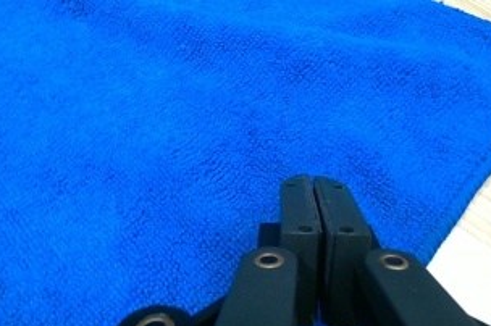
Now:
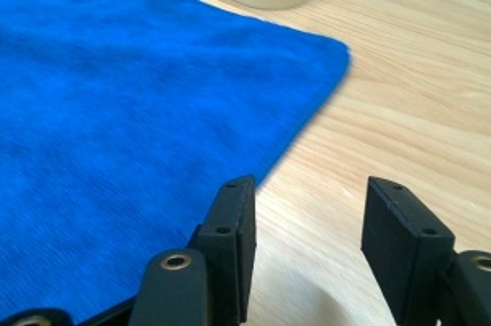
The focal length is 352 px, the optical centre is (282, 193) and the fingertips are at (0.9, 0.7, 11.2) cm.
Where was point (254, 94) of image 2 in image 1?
[414, 117]
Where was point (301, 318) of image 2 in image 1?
out of view
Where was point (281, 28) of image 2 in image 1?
[451, 10]
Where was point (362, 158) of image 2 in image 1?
out of view
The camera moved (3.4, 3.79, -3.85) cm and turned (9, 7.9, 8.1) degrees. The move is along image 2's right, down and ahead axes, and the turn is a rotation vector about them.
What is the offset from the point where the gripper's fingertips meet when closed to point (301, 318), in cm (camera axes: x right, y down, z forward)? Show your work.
In image 1: out of view, so can't triangulate
Depth by eye ≈ 13.8 cm
Right of the camera = (x - centre x) × depth / focal length = (301 - 282) × 13.8 / 352 = 0.7 cm
Down from the camera = (y - centre y) × depth / focal length = (318 - 193) × 13.8 / 352 = 4.9 cm
Offset = (right, down, depth) - fingertips = (0.7, 4.9, 13.8) - (0.9, 0.7, 11.2) = (-0.2, 4.2, 2.6) cm
Between the fingers? no
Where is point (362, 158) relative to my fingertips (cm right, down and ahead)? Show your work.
In image 1: out of view, so can't triangulate
Depth by eye ≈ 18.4 cm
Right of the camera = (x - centre x) × depth / focal length = (362 - 282) × 18.4 / 352 = 4.2 cm
Down from the camera = (y - centre y) × depth / focal length = (158 - 193) × 18.4 / 352 = -1.8 cm
Offset = (right, down, depth) - fingertips = (4.2, -1.8, 18.4) - (0.9, 0.7, 11.2) = (3.3, -2.5, 7.2) cm
Between the fingers? no
